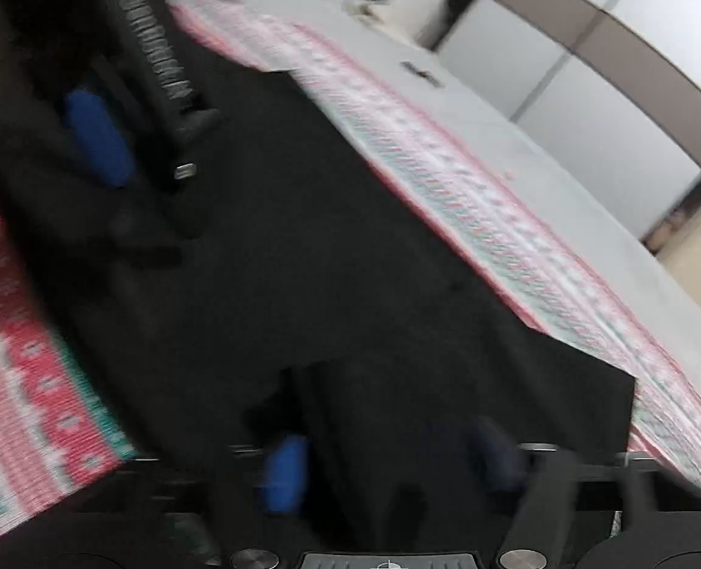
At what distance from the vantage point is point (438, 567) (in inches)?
2.08

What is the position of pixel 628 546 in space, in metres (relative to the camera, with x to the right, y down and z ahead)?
(0.040, 0.038, 0.049)

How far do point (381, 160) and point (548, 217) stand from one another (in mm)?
331

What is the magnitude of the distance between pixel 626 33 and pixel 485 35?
713mm

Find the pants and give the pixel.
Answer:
(365, 275)

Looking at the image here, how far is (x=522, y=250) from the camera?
427 millimetres

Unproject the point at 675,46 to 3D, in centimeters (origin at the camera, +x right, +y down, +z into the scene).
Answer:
(140.1, -111.4, 143.6)

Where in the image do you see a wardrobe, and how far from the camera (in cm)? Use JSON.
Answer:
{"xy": [634, 60], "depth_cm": 157.1}

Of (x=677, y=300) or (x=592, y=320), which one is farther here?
(x=677, y=300)

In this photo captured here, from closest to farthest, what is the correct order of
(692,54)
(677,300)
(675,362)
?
1. (675,362)
2. (677,300)
3. (692,54)

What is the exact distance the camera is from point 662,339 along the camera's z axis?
533 millimetres

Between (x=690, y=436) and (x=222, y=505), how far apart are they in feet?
1.590

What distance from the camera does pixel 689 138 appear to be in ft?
4.915

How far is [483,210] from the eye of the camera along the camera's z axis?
447 mm

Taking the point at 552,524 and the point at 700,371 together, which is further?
the point at 700,371

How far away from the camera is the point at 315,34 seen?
0.711 m

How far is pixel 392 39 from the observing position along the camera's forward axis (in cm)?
132.1

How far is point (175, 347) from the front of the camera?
0.535 ft

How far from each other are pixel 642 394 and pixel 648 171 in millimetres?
1757
